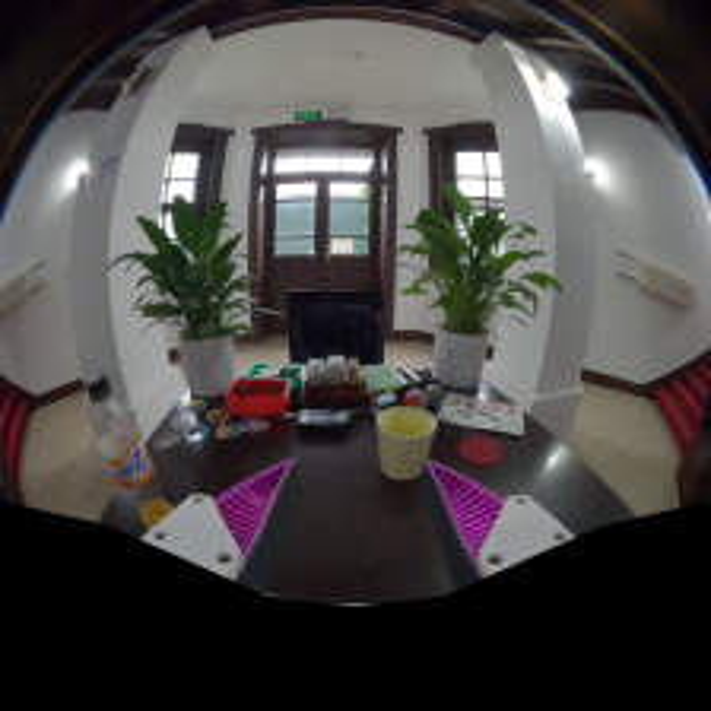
Please compute the straight-line distance between the dark monitor at (x=334, y=328) and the dark table at (x=334, y=525).
=> around 889 mm
How much jaw opening does the pale yellow cup at (x=404, y=442) require?
=> around 76 mm
depth of the dark monitor at (x=334, y=328)
=> around 1146 mm
